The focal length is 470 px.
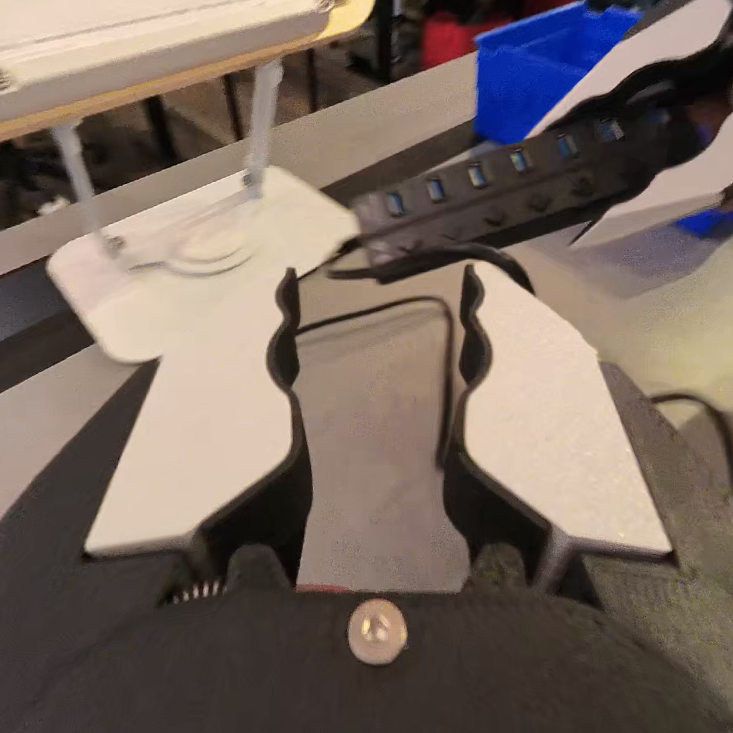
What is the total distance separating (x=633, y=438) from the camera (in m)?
0.076

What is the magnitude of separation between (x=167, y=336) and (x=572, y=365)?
304 mm

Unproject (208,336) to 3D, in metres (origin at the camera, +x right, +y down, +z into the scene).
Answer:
(-0.033, -0.007, 0.098)

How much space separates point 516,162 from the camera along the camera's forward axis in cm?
21.7

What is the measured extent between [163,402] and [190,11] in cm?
26.9

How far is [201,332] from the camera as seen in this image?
0.327 feet

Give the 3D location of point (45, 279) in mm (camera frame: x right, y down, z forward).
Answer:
(-255, -74, 376)

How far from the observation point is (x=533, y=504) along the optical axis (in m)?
0.068

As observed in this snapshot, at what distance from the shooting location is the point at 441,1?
2340 millimetres

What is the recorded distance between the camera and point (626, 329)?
34.0 cm

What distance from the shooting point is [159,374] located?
89mm

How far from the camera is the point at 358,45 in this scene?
274.5cm

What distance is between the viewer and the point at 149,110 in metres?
1.720

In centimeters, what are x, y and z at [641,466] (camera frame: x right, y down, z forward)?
(4.2, 1.4, 7.2)
